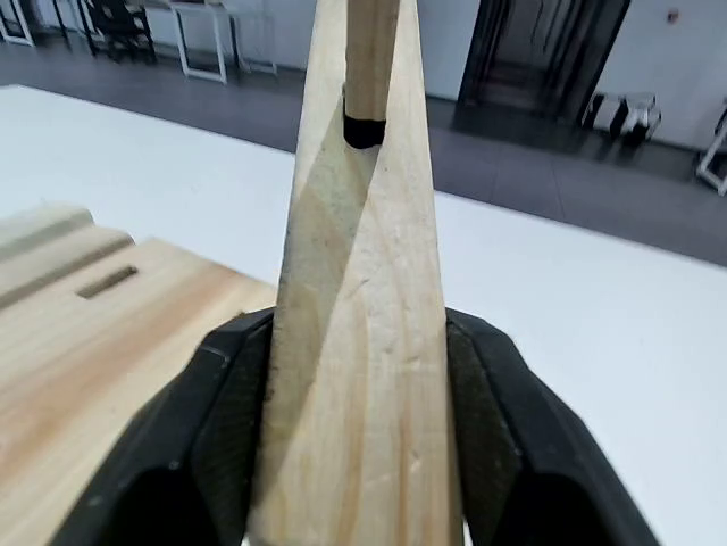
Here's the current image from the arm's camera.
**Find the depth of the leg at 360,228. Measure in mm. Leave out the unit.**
92

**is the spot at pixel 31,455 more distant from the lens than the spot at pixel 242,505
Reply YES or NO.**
YES

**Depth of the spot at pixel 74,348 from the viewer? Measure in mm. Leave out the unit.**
172

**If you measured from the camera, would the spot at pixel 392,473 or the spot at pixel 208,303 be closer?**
spot at pixel 392,473

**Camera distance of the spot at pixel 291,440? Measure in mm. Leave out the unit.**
72

